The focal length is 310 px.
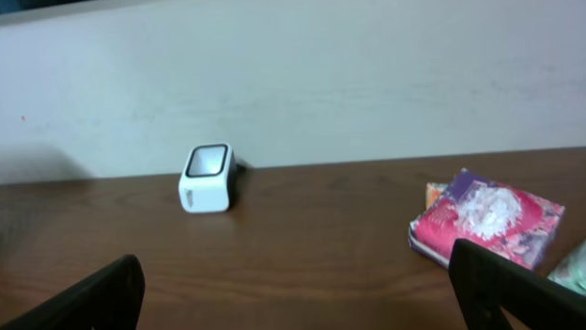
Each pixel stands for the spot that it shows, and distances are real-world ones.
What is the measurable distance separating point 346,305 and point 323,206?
0.648 feet

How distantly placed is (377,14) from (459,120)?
10.23 inches

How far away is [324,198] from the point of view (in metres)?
0.546

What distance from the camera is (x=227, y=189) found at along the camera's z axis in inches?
20.73

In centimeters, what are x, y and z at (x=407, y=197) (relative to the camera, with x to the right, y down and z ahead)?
(19.4, 5.6, 52.2)

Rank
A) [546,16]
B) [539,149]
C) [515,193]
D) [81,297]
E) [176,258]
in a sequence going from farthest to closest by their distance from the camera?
[539,149]
[546,16]
[176,258]
[515,193]
[81,297]

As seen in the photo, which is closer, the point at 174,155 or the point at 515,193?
the point at 515,193

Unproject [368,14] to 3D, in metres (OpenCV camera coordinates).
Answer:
(0.130, -0.257, 0.520)

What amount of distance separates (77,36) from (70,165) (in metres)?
0.311

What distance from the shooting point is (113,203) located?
0.611 m

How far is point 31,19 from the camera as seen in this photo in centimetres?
57.3

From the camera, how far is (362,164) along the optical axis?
2.119 feet

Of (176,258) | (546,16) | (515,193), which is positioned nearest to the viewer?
(515,193)

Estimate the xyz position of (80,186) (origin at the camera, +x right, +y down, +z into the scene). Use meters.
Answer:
(-0.498, 0.051, 0.698)

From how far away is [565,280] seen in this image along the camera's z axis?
326mm

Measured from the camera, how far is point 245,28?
545 millimetres

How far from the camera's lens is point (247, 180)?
638mm

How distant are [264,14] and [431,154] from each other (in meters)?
0.427

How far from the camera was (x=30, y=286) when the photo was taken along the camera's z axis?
43.0cm

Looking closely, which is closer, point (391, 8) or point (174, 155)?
point (391, 8)

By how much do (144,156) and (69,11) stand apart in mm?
310

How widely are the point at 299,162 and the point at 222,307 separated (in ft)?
1.181

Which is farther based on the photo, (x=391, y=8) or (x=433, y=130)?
(x=433, y=130)
